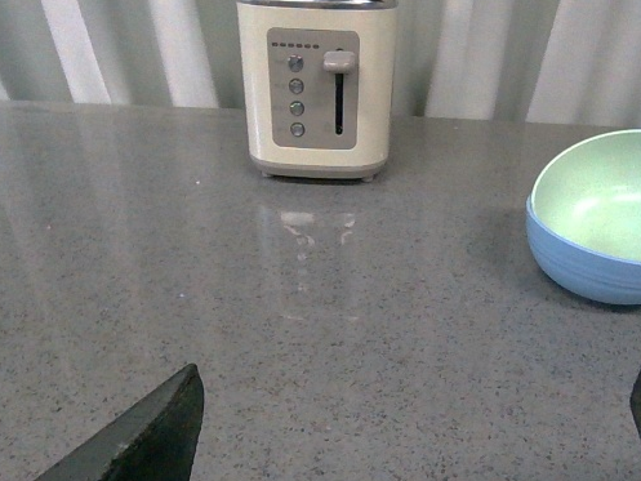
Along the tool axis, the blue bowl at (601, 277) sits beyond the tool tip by 22.3 centimetres.
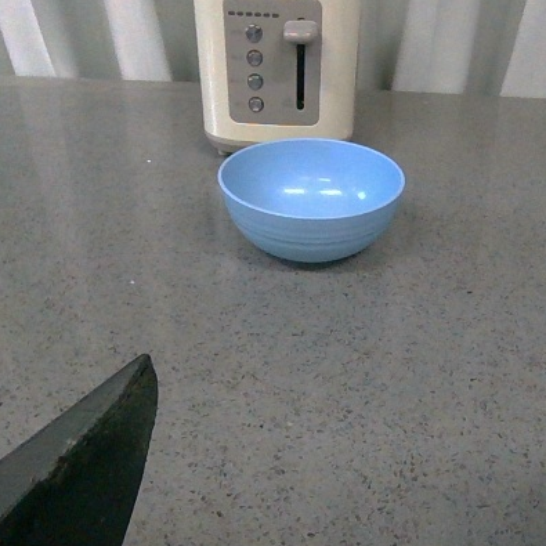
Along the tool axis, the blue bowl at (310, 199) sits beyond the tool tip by 34.6 centimetres.
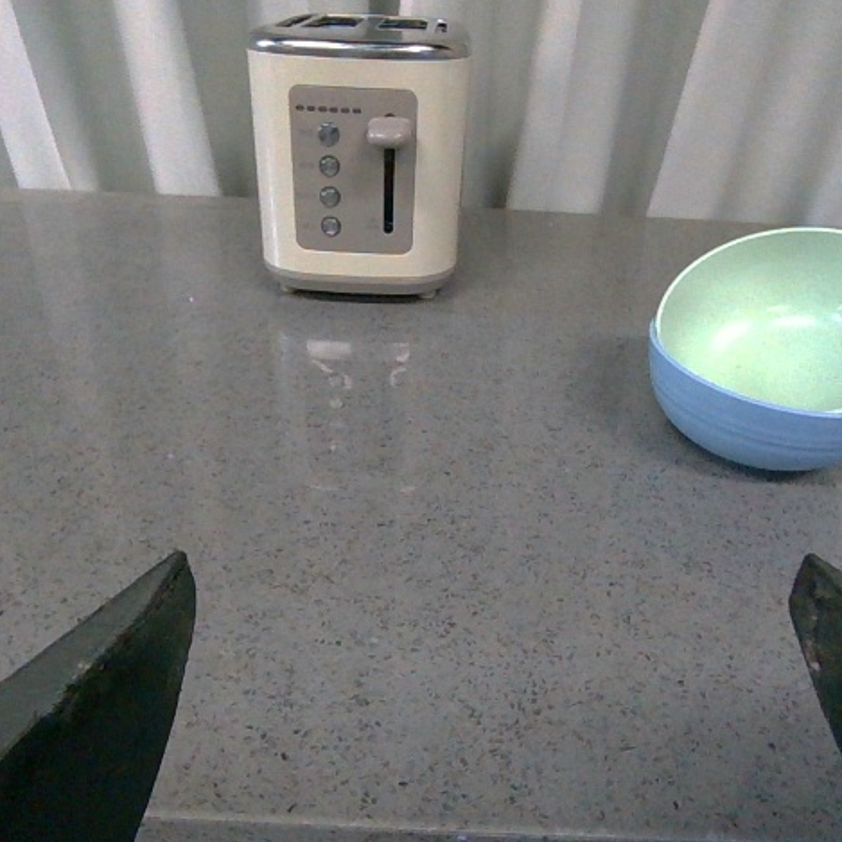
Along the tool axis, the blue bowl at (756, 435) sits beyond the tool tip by 22.3 centimetres.
